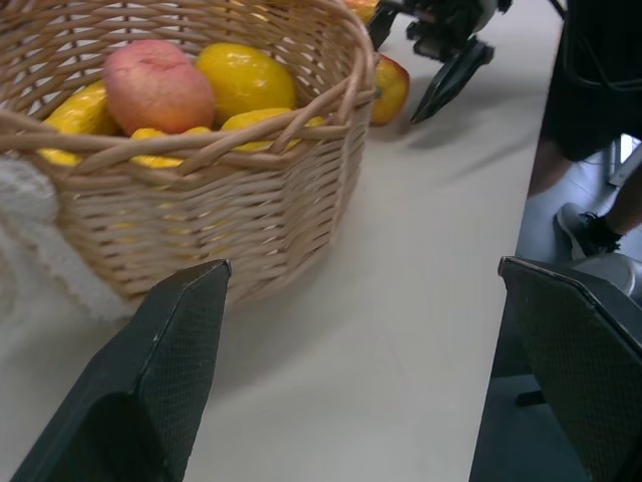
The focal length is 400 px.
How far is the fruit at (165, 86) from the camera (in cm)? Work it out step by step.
Physical size ~ 5.6 cm
Opposite edges: (107, 86), (209, 86)
Apparent size = 209 - 107 = 102 px
Distance = focal length * physical size / apparent size = 400 * 5.6 / 102 = 22.0 cm
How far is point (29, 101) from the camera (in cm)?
22.2
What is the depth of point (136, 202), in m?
0.136
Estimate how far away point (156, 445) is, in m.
0.061
